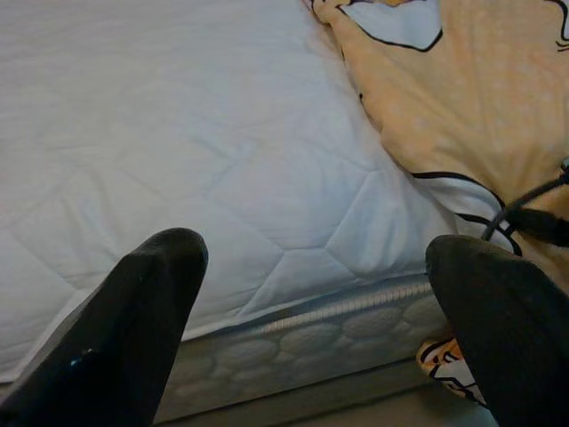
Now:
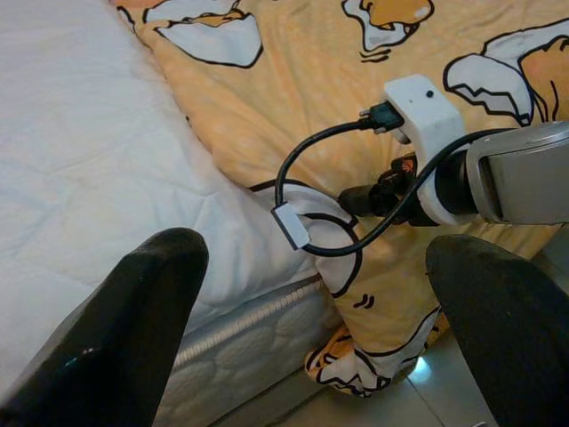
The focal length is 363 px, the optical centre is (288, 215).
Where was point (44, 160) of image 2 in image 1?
[231, 118]
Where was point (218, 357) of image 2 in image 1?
[346, 323]
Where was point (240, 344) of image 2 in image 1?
[369, 318]
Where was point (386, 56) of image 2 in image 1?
out of view
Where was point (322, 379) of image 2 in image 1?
[436, 375]
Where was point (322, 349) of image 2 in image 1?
[440, 345]
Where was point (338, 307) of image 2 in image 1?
hidden
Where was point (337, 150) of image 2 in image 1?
[515, 146]
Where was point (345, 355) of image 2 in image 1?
hidden
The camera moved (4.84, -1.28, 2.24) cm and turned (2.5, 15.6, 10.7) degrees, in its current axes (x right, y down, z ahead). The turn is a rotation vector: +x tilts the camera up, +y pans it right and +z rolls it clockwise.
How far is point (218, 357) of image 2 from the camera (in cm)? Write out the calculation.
Match in image 1: (346, 323)
Lens distortion: small
With the camera's turn undone = (346, 323) rotated by (-2.5, -15.6, -10.7) degrees = (268, 335)
Parallax in x = 268 − 218 = 50 px
Pixels from centre = 268 − 288 = -20 px
Depth = (focal length × move right − pixels from centre × move ahead) ÷ parallax = (363 × 4.84 − (-20) × 2.24) ÷ 50 = (1756.92 − (-44.8)) ÷ 50 = 1801.72 ÷ 50 = 36.0 cm
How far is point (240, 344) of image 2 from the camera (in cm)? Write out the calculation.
Match in image 1: (369, 318)
Lens distortion: small
With the camera's turn undone = (369, 318) rotated by (-2.5, -15.6, -10.7) degrees = (289, 324)
Parallax in x = 289 − 240 = 49 px
Pixels from centre = 289 − 288 = 1 px
Depth = (focal length × move right − pixels from centre × move ahead) ÷ parallax = (363 × 4.84 − 1 × 2.24) ÷ 49 = (1756.92 − 2.24) ÷ 49 = 1754.68 ÷ 49 = 35.8 cm
